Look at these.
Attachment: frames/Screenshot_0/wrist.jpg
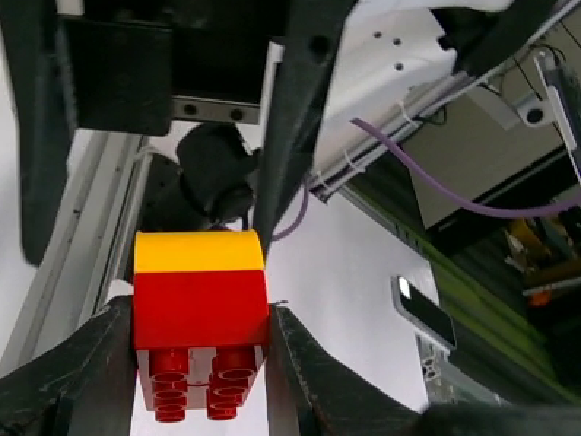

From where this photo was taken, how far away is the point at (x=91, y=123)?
229mm.
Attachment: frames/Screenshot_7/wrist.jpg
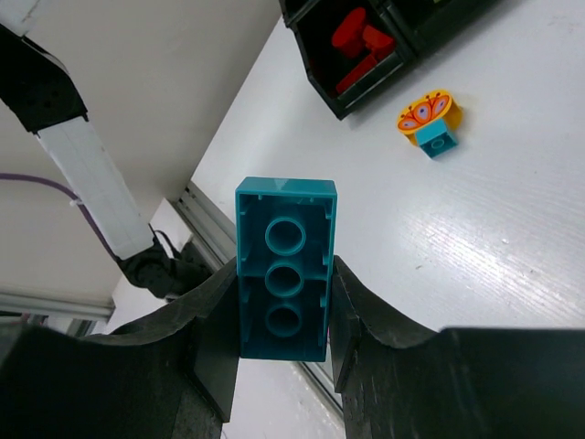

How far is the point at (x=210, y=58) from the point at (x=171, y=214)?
342mm.
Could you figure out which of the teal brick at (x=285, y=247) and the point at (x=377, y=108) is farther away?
The point at (x=377, y=108).
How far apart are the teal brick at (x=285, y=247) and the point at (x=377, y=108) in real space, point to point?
403mm.
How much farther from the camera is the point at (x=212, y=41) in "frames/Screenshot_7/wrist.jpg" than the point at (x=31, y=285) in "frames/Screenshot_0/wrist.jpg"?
281mm.
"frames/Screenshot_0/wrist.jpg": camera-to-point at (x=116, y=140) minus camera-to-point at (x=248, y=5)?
469mm.
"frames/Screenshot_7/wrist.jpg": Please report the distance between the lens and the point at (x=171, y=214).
770mm.
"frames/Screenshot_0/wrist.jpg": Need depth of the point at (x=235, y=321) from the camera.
133mm.
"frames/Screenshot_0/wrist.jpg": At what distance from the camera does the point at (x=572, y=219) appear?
4884mm.
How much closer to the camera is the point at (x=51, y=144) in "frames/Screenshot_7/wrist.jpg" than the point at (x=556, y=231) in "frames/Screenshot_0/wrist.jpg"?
4624mm.
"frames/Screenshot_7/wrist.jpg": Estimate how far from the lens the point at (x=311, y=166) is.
525mm.
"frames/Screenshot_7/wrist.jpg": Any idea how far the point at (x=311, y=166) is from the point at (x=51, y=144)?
318mm.
